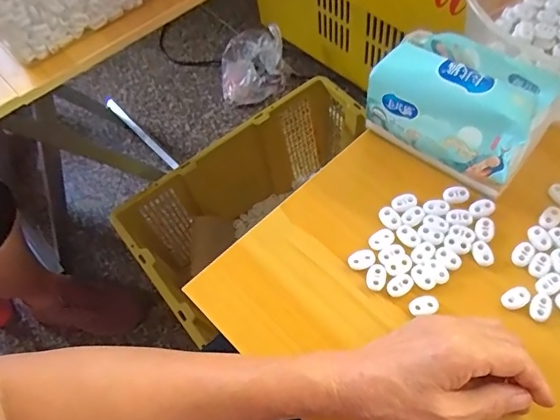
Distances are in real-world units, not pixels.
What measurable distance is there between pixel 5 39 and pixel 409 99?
1.401ft

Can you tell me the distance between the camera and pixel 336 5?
1.016 m

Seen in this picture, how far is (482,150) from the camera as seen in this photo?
365 millimetres

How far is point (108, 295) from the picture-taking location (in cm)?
94.3

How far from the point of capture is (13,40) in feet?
1.699

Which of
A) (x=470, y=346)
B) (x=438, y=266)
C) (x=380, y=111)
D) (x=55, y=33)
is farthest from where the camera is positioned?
(x=55, y=33)

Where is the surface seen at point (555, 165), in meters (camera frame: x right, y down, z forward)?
(0.249, -0.040, 0.390)

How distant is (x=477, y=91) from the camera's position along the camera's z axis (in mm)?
349

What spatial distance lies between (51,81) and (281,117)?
44.0 centimetres

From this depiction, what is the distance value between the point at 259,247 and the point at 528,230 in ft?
0.755

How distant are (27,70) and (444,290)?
50.4cm

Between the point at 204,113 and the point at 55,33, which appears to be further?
the point at 204,113

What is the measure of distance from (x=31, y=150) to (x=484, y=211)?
1.050m

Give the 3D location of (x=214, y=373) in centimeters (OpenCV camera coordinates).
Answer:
(-4.2, 10.8, 29.2)

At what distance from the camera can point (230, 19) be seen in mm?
1315

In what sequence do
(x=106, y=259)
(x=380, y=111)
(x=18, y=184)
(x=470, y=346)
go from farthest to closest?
(x=18, y=184), (x=106, y=259), (x=380, y=111), (x=470, y=346)

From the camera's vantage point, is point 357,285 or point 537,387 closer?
point 537,387

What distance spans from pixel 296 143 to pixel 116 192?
459 millimetres

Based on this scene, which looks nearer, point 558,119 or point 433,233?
point 433,233

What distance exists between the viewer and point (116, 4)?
559mm

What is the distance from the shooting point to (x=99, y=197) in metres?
1.110

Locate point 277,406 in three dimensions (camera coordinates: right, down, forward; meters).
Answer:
(-0.002, 0.129, 0.286)

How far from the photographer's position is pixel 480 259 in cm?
35.8
